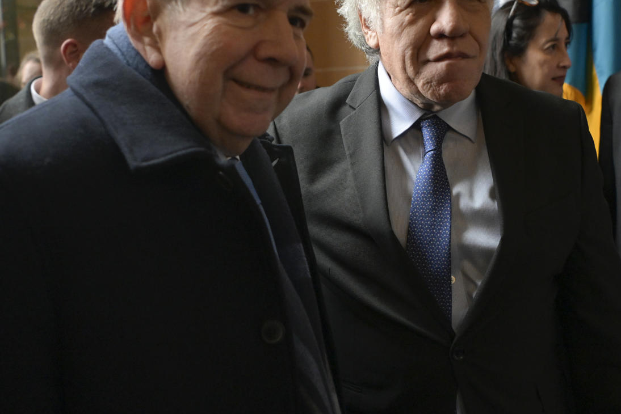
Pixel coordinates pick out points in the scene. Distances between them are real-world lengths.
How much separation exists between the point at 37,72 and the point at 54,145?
2.32m

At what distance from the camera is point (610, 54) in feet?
9.97

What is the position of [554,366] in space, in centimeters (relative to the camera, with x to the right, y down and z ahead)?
(50, 32, 136)

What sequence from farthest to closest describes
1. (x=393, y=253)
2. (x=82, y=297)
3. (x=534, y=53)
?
(x=534, y=53)
(x=393, y=253)
(x=82, y=297)

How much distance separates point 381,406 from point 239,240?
56cm

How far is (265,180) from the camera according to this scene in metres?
1.10

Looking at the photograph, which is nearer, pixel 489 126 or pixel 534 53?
pixel 489 126

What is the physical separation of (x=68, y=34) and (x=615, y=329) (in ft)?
5.62

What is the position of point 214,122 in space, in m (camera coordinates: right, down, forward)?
(-0.13, -0.11, 0.91)

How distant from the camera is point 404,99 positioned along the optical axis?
4.58ft

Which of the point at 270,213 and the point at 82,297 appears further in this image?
the point at 270,213

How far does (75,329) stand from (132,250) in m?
0.11

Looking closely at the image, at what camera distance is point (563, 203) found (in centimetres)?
132

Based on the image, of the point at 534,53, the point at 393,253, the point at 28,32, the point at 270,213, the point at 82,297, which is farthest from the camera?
the point at 28,32

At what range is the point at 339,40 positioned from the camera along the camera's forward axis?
3.41m

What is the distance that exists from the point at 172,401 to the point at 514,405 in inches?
27.6

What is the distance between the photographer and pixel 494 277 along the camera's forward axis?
4.04 feet

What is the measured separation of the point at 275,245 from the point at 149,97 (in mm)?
303

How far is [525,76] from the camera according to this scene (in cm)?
248

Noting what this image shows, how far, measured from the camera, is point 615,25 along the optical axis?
3054mm

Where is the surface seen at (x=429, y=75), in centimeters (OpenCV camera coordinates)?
(24, -26, 133)

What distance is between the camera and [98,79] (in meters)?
0.88

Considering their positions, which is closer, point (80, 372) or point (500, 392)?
point (80, 372)
